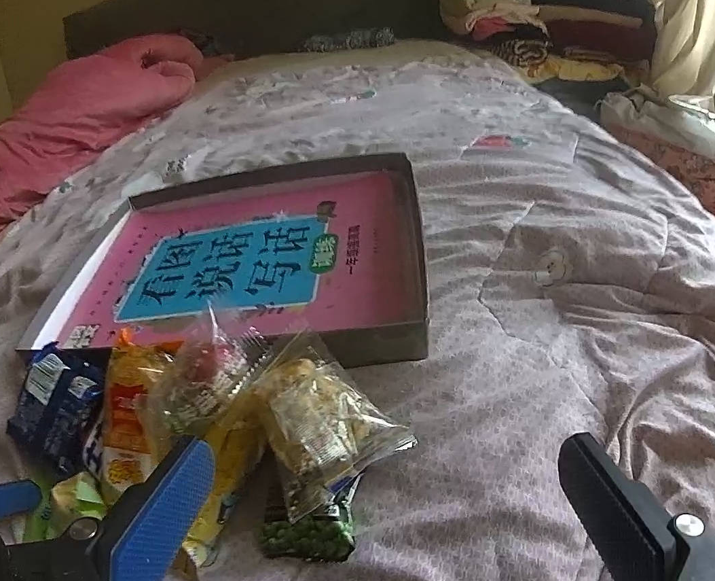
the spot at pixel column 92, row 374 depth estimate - 204mm
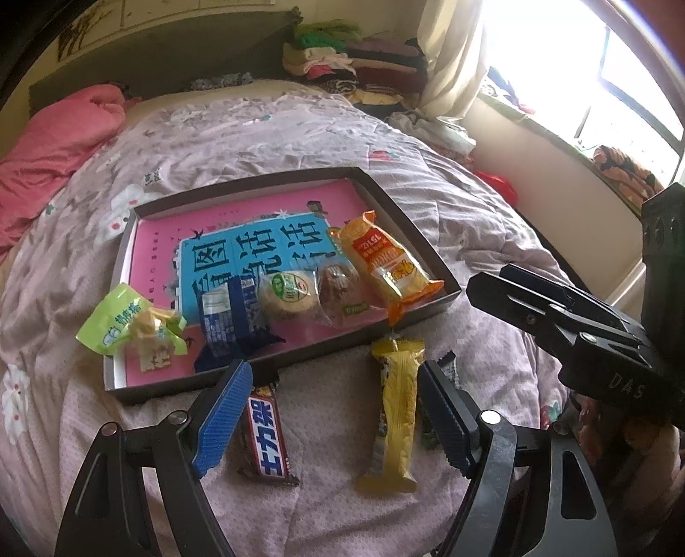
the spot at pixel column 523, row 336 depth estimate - 239mm
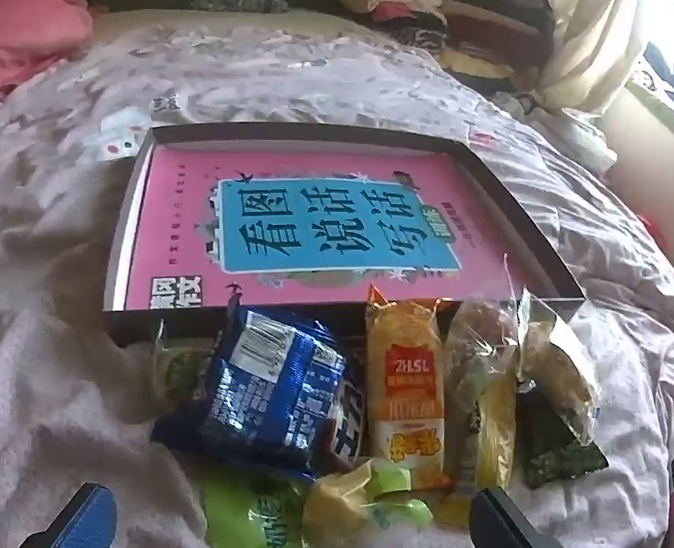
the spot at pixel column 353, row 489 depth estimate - 155mm
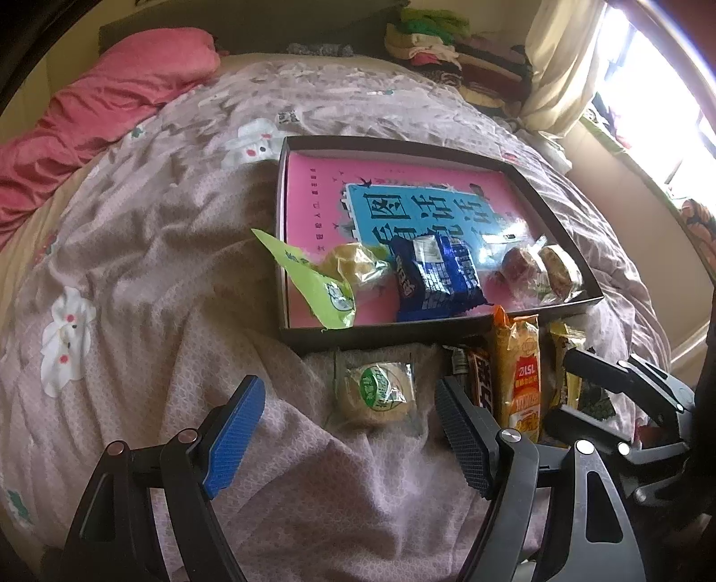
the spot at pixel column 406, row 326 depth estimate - 149mm
